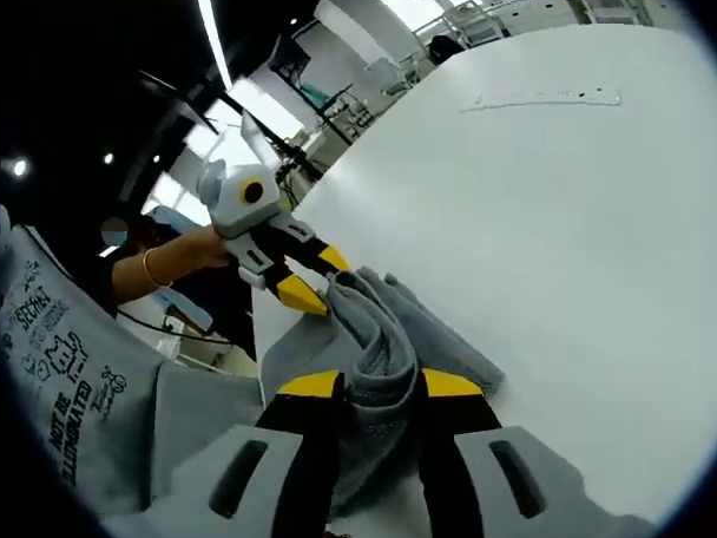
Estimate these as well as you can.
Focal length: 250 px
Is the separation between the point at column 310, row 352 and the camera under 100 mm? (Y/N) -> N
How far is the point at column 446, row 168 from where the picture was taken? No need to be exact. -> The point at column 446, row 168 sits about 300 mm away.
How much distance lies between the point at column 446, row 168 and the point at column 419, row 257, point to point? No need to be exact. -> My estimate is 146 mm.
Of the two, the point at column 425, row 122 and the point at column 419, row 257, which is closest to the camera? -> The point at column 419, row 257 is nearer.
Give an estimate of the distance between the point at column 260, row 286 and the point at column 425, row 122. No need to be exact. -> It's about 455 mm.
The point at column 260, row 286 — depth? No need to be exact. -> Somewhere near 228 mm.
Which of the two, the point at column 274, row 66 or the point at column 413, row 254, is further from the camera? -> That's the point at column 274, row 66.
Distance from the point at column 274, row 66 to the point at column 413, row 254? No need to be exact. -> Straight line: 2113 mm.
